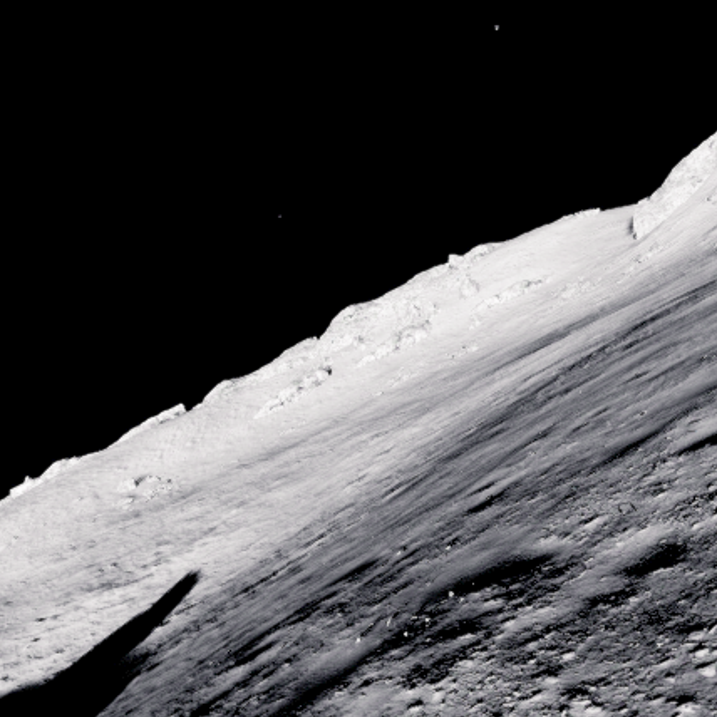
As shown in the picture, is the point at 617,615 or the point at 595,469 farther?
the point at 595,469

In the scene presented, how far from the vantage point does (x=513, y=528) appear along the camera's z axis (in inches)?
202

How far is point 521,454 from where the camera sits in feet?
29.3

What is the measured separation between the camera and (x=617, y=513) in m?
4.07

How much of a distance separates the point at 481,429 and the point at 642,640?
1567 cm

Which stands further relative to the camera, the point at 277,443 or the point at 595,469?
the point at 277,443

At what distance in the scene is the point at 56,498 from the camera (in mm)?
69440

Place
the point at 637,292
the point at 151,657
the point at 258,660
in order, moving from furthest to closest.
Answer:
the point at 637,292, the point at 151,657, the point at 258,660

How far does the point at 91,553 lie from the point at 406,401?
31.1 meters

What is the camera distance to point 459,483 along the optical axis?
1050 centimetres

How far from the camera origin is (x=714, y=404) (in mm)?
5372

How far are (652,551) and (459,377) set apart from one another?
44.8 m

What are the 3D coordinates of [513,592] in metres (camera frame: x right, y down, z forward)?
(1.15, 1.74, 3.70)

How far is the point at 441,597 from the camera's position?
4.34 meters

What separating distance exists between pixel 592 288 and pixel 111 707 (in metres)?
57.4

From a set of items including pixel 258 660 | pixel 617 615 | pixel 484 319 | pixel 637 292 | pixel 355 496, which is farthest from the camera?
pixel 484 319

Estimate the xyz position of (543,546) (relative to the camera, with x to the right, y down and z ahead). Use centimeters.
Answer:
(154, 158, 418)

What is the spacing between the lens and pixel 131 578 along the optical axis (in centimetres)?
3618

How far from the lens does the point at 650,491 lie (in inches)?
163

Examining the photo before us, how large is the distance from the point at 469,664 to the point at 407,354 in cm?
6994

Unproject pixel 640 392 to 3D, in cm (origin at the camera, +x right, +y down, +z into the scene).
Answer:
(451, 57, 817)

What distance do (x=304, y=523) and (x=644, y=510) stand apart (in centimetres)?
2471

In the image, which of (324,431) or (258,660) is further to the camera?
(324,431)
